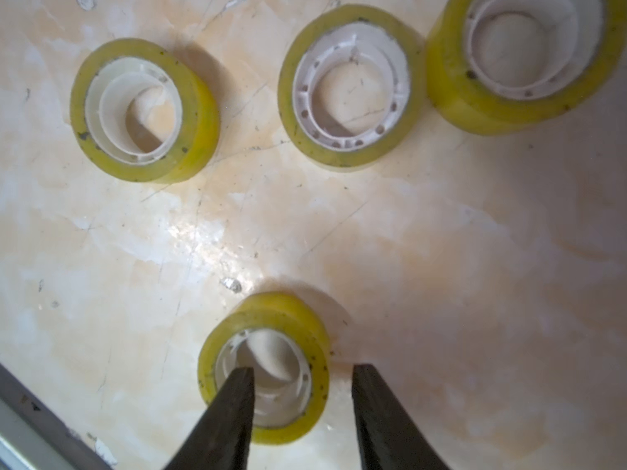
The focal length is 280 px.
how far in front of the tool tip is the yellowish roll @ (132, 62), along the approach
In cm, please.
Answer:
4.8
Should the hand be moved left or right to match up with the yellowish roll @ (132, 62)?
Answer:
left
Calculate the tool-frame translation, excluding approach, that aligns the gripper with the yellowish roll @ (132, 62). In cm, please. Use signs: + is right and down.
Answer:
-5.8, -9.4
